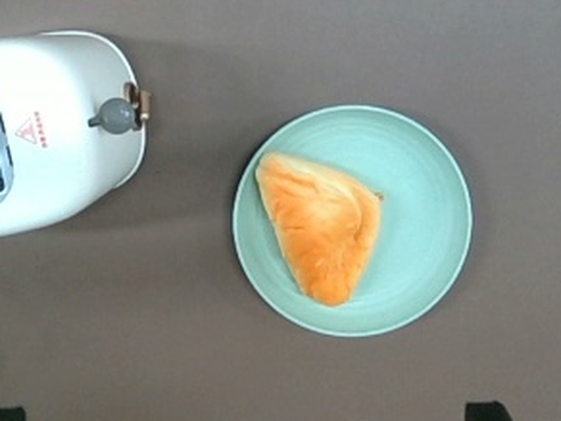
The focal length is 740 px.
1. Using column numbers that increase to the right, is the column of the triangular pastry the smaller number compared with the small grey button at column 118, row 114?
no
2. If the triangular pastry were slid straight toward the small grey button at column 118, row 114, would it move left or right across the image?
left
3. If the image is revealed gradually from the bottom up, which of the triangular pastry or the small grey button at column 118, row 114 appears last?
the small grey button
